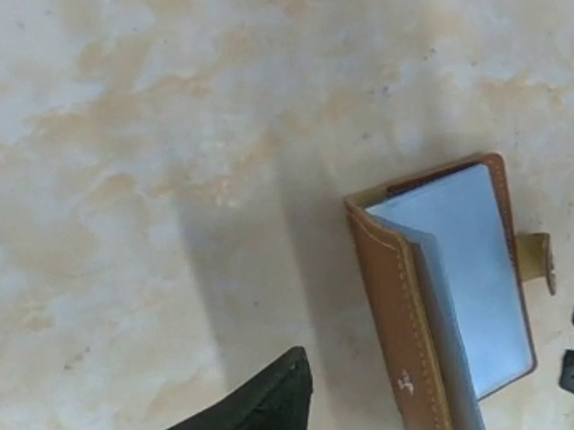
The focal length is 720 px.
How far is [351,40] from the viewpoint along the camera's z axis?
27.1 centimetres

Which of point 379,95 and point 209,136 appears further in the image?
point 379,95

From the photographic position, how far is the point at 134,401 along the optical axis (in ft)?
0.80

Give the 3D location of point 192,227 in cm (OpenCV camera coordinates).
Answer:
(-2.9, 0.5, 24.9)

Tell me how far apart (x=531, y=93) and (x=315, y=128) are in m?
0.11

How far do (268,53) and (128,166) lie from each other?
0.06 m

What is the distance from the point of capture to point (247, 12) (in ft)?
0.83

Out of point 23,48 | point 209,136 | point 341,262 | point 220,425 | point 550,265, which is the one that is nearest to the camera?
point 220,425

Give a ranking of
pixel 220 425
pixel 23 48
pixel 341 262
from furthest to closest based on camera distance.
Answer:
1. pixel 341 262
2. pixel 23 48
3. pixel 220 425

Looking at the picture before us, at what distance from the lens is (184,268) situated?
24.9 centimetres

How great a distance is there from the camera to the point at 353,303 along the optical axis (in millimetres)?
277

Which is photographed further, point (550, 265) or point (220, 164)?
point (550, 265)

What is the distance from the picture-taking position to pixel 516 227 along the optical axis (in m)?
0.31

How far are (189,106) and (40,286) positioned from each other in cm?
7.1

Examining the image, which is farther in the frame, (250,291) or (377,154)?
(377,154)

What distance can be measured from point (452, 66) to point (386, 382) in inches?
5.21

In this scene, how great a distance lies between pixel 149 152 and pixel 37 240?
4.2cm

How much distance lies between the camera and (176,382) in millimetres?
249

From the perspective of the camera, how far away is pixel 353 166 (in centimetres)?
27.5

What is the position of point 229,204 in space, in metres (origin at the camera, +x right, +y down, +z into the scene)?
(-0.018, -0.003, 0.255)

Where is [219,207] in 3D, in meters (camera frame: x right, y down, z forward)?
(-0.021, -0.002, 0.253)

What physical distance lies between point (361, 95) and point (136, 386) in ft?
0.42

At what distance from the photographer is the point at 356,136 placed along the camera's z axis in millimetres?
274
